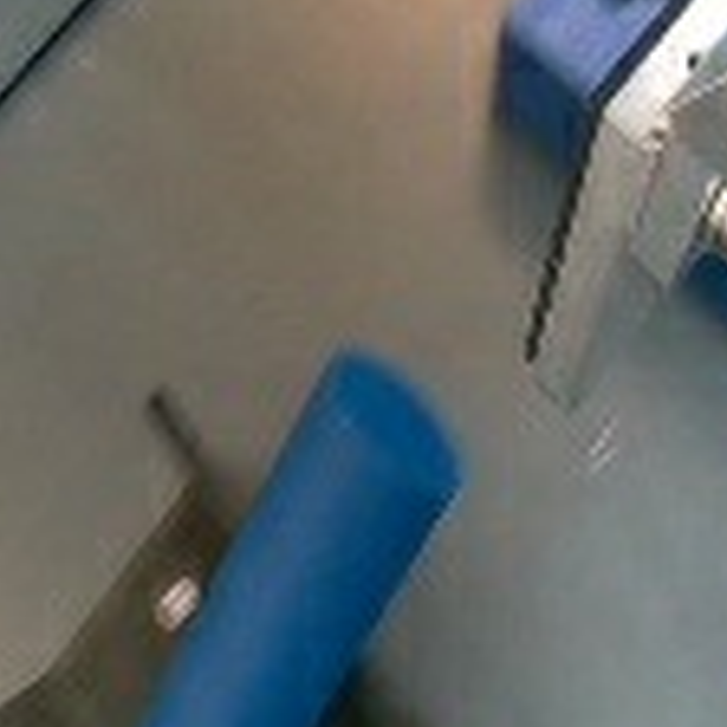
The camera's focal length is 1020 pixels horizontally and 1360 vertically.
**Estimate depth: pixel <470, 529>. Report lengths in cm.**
In camera coordinates, pixel <470, 529> has a depth of 36.0 cm.

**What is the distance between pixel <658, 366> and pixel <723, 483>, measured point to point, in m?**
The 3D distance between pixel <658, 366> and pixel <723, 483> comes to 0.037 m.

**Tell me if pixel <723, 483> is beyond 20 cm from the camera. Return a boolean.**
true

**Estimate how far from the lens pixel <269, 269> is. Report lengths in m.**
From the lens, pixel <269, 269> is about 0.387 m away.

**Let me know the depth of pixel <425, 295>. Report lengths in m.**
The estimated depth of pixel <425, 295> from the camera is 0.382 m.

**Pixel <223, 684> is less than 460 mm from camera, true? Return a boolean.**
true

